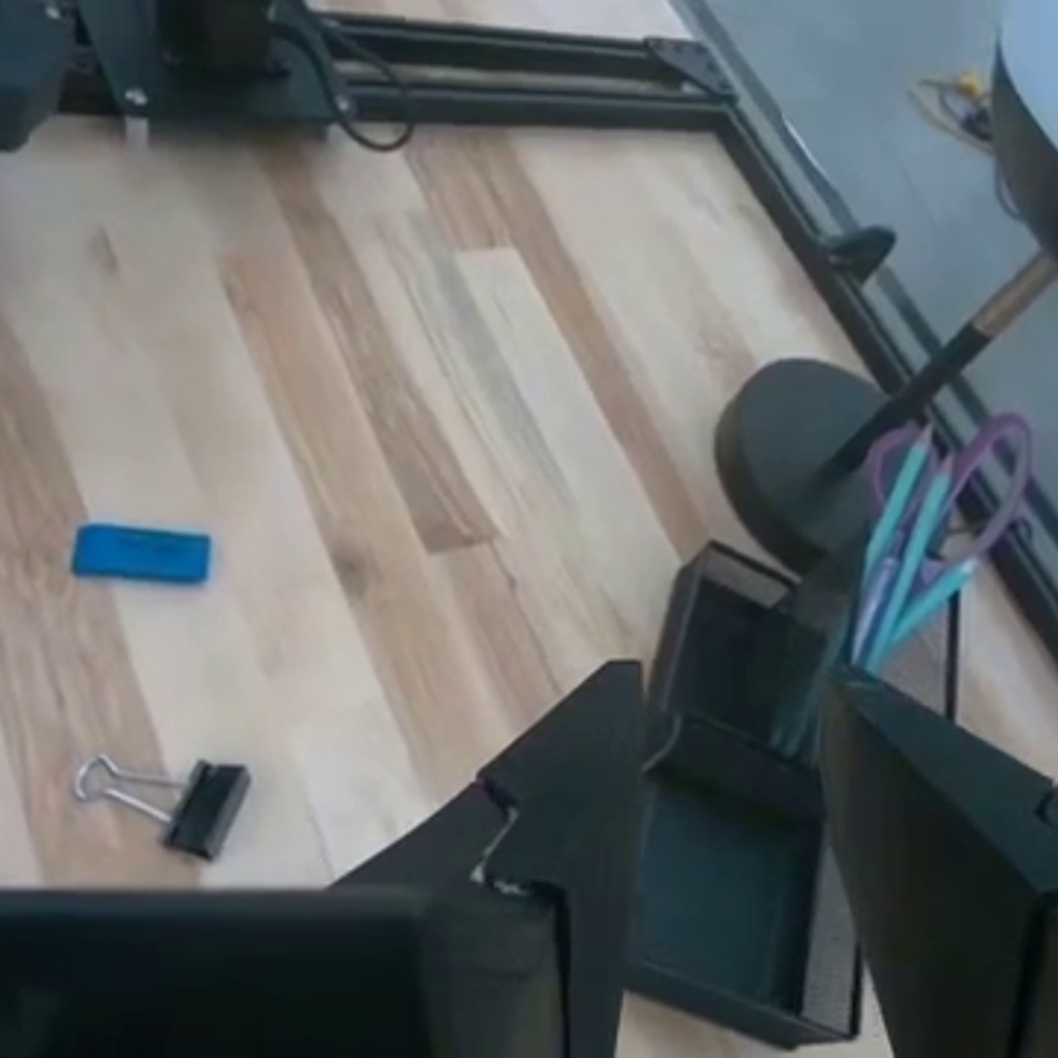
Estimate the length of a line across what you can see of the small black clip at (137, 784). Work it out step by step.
Physical size ≈ 5.6 cm
Endpoints: (84, 766), (232, 816)
Apparent size = √((232 - 84)² + (816 - 766)²) = 156 px
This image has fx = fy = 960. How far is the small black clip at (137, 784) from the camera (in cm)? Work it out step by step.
Depth = focal length · physical size / apparent size = 960 · 5.6 / 156 = 34.5 cm
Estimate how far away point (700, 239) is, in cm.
66.1
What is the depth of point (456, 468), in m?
0.48
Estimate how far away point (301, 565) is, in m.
0.42
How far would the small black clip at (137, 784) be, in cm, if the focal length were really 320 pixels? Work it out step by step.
Depth = focal length · physical size / apparent size = 320 · 5.6 / 156 = 11.5 cm
